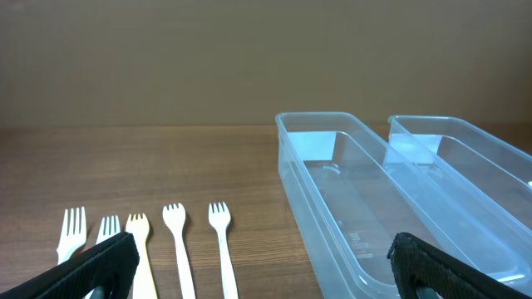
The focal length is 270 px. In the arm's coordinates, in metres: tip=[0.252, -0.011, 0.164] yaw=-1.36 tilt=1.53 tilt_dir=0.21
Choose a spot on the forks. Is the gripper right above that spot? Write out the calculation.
Forks: pixel (179, 240)
Going straight down, the gripper lands: below the picture
Offset right in the picture ≈ -0.096 m
Offset up in the picture ≈ 0.164 m
Picture right, in the arm's axes = (cos(yaw), sin(yaw)) = (cos(-1.36), sin(-1.36)) = (0.209, -0.978)
Picture up, in the arm's axes = (-sin(yaw), cos(yaw)) = (0.978, 0.209)
Move = offset right · picture right + offset up · picture up = -0.096 · (0.209, -0.978) + 0.164 · (0.978, 0.209) = (0.140, 0.128) m
New position = tip + move = (0.252, -0.011) + (0.140, 0.128) = (0.392, 0.117) m
Distance to move = √(0.140² + 0.128²) = 0.190 m
Lined up (within 0.02 m)? 0.190 ≥ 0.02, so no
